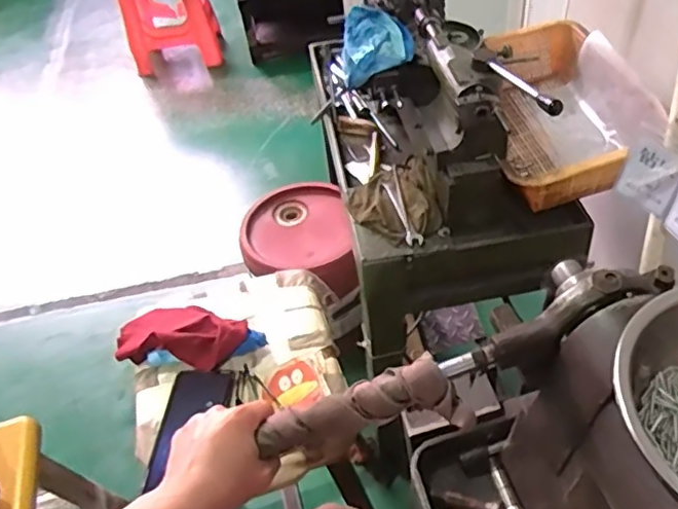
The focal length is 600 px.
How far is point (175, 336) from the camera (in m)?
0.78
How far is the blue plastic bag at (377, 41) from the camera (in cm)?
106.9
